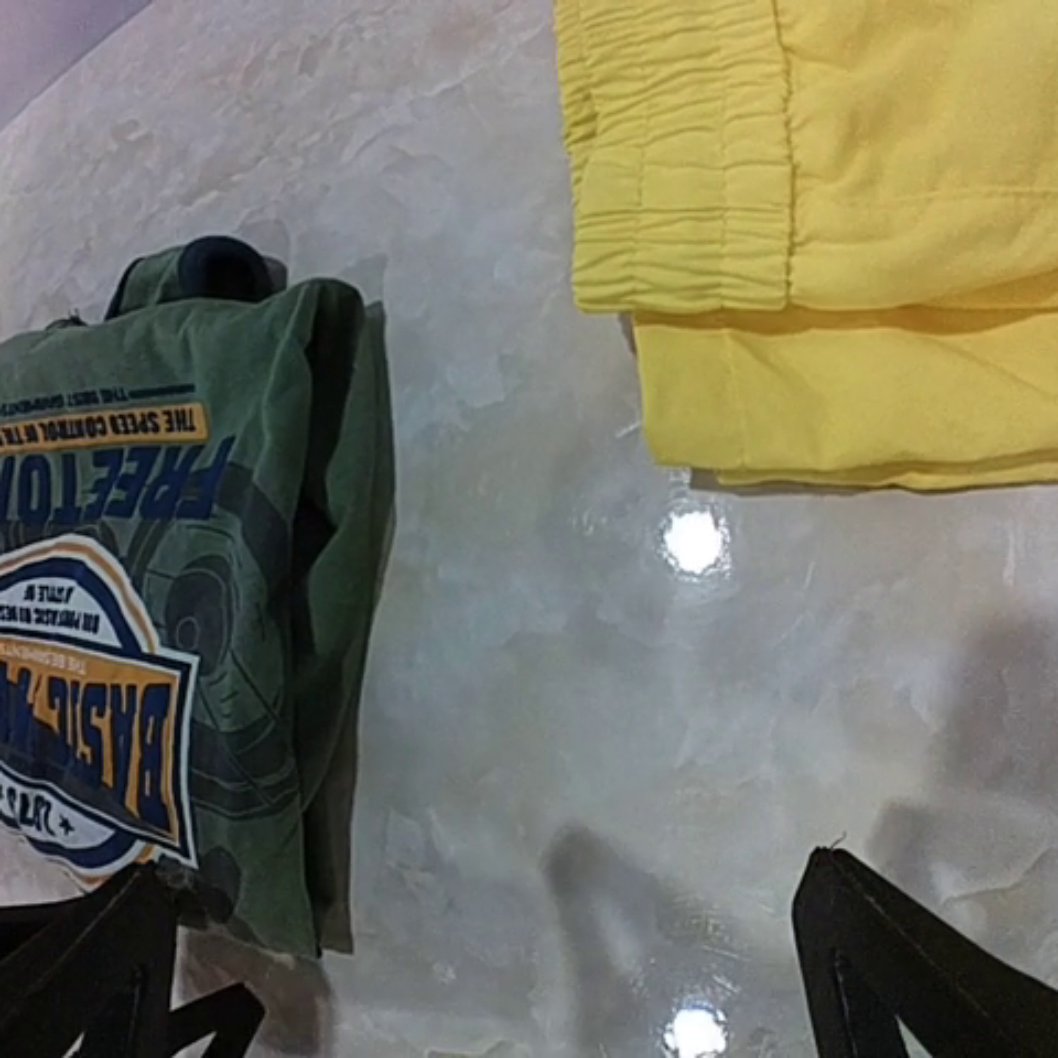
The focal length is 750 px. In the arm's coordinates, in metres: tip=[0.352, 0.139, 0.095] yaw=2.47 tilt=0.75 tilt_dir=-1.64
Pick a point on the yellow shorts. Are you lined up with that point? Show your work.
Yellow shorts: pixel (882, 221)
Where the gripper would land, going straight down: (655, 797)
Error right in the image ≈ 0.065 m
Error up in the image ≈ 0.114 m
Image right, in the arm's axes = (cos(yaw), sin(yaw)) = (cos(2.47), sin(2.47)) = (-0.783, 0.622)
Image up, in the arm's axes = (-sin(yaw), cos(yaw)) = (-0.622, -0.783)
Move = error right × image right + error up × image up = 0.065 × (-0.783, 0.622) + 0.114 × (-0.622, -0.783) = (-0.122, -0.049) m
Target = tip + move = (0.352, 0.139) + (-0.122, -0.049) = (0.230, 0.090) m
Distance to move = √((-0.122)² + (-0.049)²) = 0.131 m
Lined up (within 0.02 m)? 0.131 ≥ 0.02, so no
